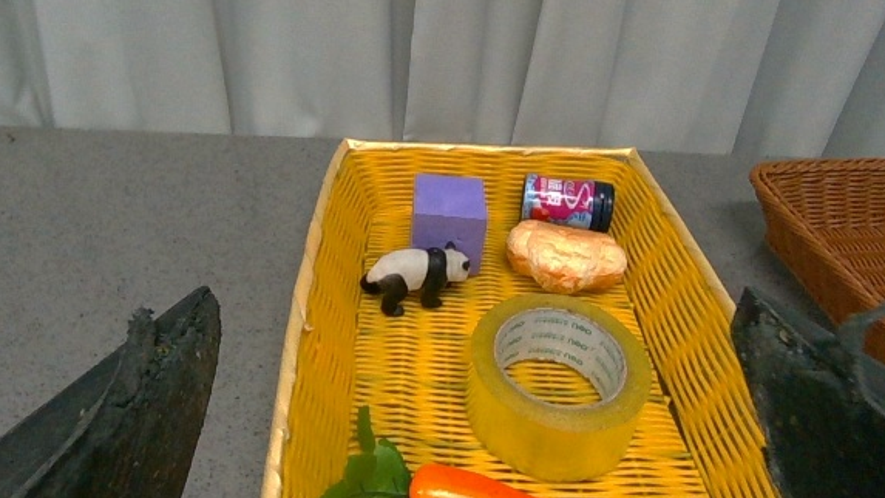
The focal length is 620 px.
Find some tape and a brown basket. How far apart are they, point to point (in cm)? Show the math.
Tape: at (549, 441), depth ≈ 35.0 cm
Brown basket: at (834, 212), depth ≈ 59.5 cm
Offset across the image ≈ 35.5 cm
Depth offset = 59.5 - 35.0 = 24.5 cm
Distance = √(offset across the image² + depth offset²) = √(35.5² + 24.5²) = 43.1 cm
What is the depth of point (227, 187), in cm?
62.6
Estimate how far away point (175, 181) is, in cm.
63.3
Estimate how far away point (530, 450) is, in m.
0.359
